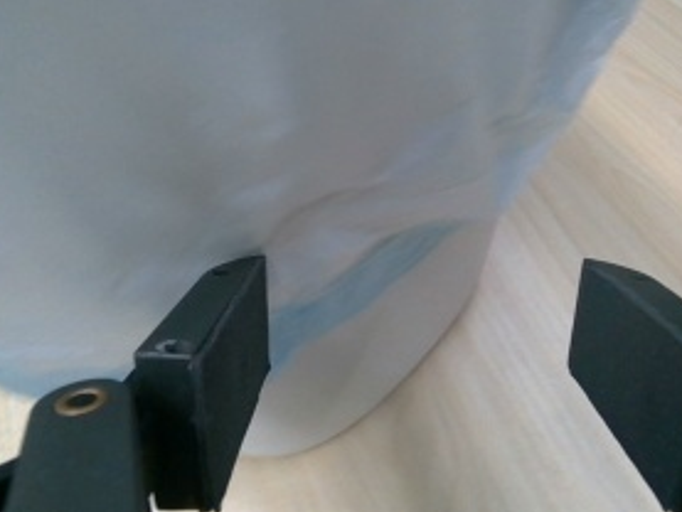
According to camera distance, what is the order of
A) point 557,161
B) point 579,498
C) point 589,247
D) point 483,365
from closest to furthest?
1. point 579,498
2. point 483,365
3. point 589,247
4. point 557,161

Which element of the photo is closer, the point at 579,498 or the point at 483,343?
the point at 579,498

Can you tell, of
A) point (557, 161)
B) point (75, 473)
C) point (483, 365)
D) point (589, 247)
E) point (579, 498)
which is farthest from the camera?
point (557, 161)

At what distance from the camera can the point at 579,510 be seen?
0.202 m

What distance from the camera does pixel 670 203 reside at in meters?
0.288

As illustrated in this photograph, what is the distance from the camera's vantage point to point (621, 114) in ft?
1.090

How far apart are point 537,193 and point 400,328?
0.133m

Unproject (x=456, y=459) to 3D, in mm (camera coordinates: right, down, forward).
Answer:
(48, 83, 216)

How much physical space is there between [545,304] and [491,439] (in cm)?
7.4

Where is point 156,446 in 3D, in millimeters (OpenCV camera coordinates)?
(-24, 25, 72)

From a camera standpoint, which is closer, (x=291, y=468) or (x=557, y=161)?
(x=291, y=468)

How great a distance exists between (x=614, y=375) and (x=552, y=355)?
0.531 ft

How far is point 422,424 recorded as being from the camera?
0.739 feet

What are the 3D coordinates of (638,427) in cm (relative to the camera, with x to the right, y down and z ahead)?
(4.7, 2.7, 8.1)

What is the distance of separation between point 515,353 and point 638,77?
0.236 m

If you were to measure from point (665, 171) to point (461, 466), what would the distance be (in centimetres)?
21.4

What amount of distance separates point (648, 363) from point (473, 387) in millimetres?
161

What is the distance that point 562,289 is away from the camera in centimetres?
26.0

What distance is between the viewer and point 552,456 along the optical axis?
0.703 feet

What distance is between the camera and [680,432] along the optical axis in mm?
71

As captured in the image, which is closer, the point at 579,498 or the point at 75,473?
the point at 75,473

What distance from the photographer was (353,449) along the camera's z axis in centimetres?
22.1

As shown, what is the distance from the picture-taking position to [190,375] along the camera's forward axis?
7.0cm
